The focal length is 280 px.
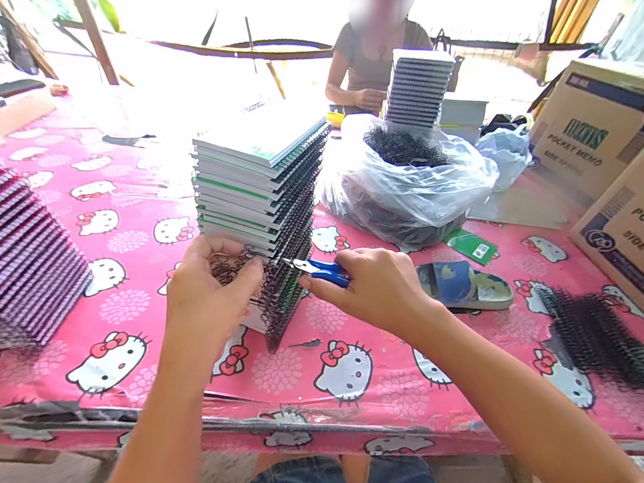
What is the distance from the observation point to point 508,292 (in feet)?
1.605

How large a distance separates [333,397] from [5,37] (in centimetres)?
222.5

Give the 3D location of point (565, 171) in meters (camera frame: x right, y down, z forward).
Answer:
(0.670, -0.192, 0.762)

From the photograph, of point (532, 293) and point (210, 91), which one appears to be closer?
point (532, 293)

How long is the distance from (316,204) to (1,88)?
3.322 feet

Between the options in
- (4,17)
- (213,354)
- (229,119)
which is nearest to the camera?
(213,354)

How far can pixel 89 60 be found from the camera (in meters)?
1.842

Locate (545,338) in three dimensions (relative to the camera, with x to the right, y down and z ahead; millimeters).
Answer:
(358, 156, 445)

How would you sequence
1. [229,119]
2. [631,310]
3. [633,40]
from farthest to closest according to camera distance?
[633,40]
[229,119]
[631,310]

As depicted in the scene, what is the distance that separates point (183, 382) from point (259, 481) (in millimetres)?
338

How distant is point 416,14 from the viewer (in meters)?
1.680

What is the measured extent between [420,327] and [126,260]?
513 millimetres

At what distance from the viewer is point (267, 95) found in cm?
178.5

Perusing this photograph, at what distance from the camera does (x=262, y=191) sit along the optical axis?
0.818 ft

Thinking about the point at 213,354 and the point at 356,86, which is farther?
the point at 356,86

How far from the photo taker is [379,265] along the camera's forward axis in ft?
0.871

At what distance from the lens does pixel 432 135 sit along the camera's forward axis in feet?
2.464

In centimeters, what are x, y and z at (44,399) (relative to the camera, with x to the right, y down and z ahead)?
(-33.9, 19.2, 33.8)

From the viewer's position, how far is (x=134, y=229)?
563mm

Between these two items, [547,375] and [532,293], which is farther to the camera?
[532,293]

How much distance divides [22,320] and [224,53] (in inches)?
74.77

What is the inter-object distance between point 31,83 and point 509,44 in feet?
7.631

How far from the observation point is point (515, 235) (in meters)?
0.632
